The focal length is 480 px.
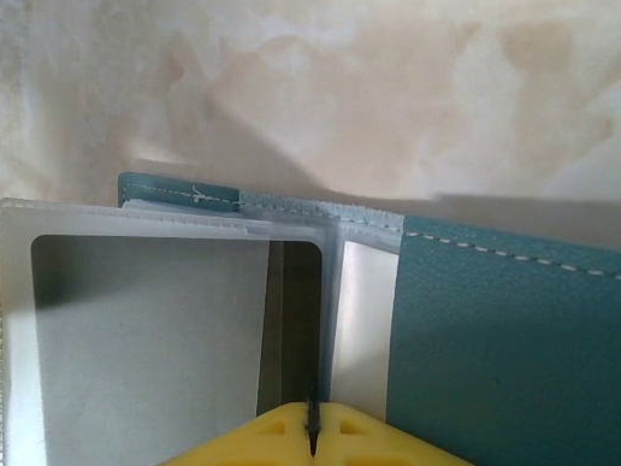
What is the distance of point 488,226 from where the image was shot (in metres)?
0.07

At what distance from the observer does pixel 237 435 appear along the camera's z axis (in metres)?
0.07

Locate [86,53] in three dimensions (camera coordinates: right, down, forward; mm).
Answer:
(-79, -63, 168)

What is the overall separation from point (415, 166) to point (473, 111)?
0.042ft

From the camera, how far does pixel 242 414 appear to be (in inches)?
4.40

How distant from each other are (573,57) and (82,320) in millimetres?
108

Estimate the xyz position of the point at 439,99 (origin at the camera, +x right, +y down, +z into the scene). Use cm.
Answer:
(2.1, -2.2, 7.7)

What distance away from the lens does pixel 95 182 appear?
168 mm

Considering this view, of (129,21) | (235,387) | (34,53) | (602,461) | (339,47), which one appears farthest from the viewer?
(34,53)

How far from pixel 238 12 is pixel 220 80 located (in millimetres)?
16

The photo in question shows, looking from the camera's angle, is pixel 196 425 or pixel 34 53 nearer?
pixel 196 425

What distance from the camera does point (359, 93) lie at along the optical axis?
88 millimetres

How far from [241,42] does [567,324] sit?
3.52 inches

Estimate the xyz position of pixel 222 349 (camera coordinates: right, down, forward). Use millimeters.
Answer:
(-21, 28, 111)

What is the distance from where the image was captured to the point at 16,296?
10.1 centimetres

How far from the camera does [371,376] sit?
8.6 cm

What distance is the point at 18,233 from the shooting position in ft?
0.33

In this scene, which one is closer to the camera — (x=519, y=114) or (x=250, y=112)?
(x=519, y=114)

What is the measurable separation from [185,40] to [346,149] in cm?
6.3

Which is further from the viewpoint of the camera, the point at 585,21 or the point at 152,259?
the point at 152,259

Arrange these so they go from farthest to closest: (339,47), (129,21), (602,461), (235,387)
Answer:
1. (129,21)
2. (235,387)
3. (339,47)
4. (602,461)

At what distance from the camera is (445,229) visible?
2.87 inches
